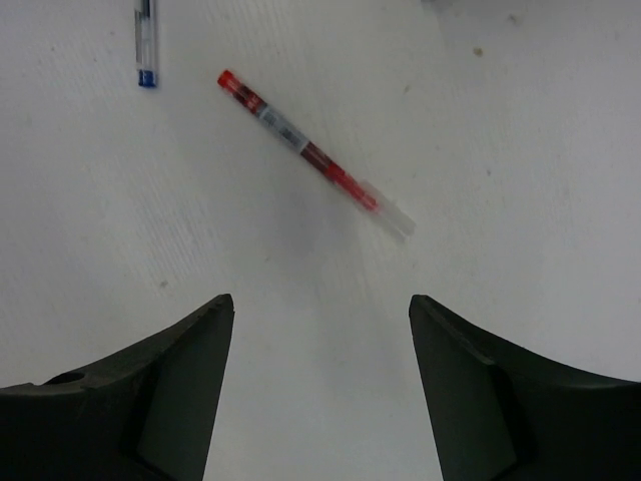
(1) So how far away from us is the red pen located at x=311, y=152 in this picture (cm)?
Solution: 22.4 cm
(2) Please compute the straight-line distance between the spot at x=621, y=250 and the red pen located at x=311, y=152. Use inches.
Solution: 8.9 in
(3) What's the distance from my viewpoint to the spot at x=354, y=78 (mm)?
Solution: 223 mm
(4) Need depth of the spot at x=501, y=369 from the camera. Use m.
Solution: 0.078 m
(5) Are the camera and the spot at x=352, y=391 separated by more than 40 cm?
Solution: no
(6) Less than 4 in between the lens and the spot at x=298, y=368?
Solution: no
